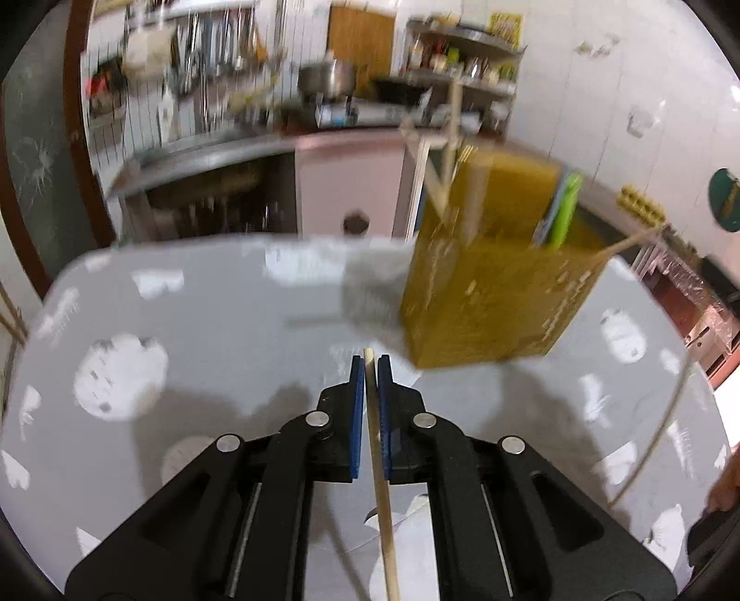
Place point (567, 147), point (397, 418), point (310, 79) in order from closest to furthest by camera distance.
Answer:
point (397, 418)
point (310, 79)
point (567, 147)

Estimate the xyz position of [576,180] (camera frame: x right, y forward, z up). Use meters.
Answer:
(0.191, 0.199, 0.106)

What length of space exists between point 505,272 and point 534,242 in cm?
11.3

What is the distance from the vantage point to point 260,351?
22.8 centimetres

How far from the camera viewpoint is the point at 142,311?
23.6cm

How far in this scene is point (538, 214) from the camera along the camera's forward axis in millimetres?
227

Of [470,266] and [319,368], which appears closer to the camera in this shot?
[470,266]

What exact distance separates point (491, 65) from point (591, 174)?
2.991 ft

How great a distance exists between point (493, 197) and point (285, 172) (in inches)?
35.05

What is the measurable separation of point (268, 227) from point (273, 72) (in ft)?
2.54

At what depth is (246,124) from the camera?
3.343 ft

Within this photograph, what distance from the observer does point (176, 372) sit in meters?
0.20

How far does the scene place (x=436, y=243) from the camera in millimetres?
189

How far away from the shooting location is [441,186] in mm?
199

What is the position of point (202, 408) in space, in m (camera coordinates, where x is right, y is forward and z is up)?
(-0.130, 0.182, -0.089)

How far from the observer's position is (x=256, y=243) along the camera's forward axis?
1.084 ft

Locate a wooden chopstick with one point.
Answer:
[381, 481]
